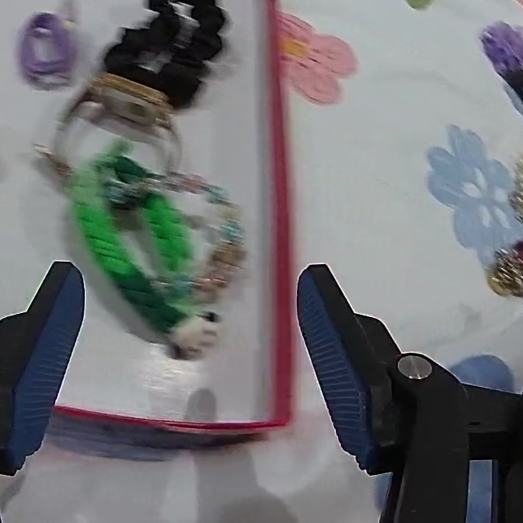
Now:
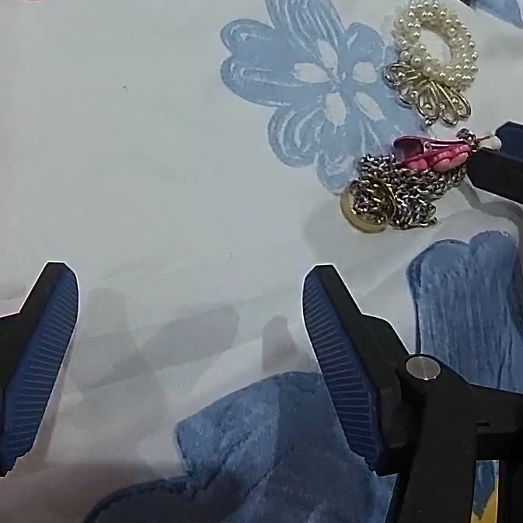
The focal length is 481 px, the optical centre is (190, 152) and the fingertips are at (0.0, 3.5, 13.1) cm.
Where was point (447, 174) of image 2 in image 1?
out of view
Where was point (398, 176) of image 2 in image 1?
[517, 264]
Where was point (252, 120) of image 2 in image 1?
[443, 215]
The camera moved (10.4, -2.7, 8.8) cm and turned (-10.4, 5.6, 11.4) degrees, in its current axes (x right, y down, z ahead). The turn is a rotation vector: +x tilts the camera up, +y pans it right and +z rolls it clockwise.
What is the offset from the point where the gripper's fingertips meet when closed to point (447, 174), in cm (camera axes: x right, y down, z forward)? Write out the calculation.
Match in image 1: out of view, so can't triangulate
Depth ≈ 19.9 cm
Right of the camera ≈ 11.9 cm
Down from the camera ≈ 1.0 cm
From the fingertips = (right, down, depth) − fingertips = (11.9, 1.0, 19.9) − (0.0, 3.5, 13.1) = (11.9, -2.5, 6.8) cm
Is that point where the fingertips would close? no
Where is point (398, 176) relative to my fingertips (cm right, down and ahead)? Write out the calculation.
Match in image 1: (517, 264)
Lens distortion: too large to triangulate
Depth ≈ 19.1 cm
Right of the camera ≈ 8.9 cm
Down from the camera ≈ 1.0 cm
From the fingertips = (right, down, depth) − fingertips = (8.9, 1.0, 19.1) − (0.0, 3.5, 13.1) = (8.9, -2.5, 6.0) cm
Is that point where the fingertips would close? no
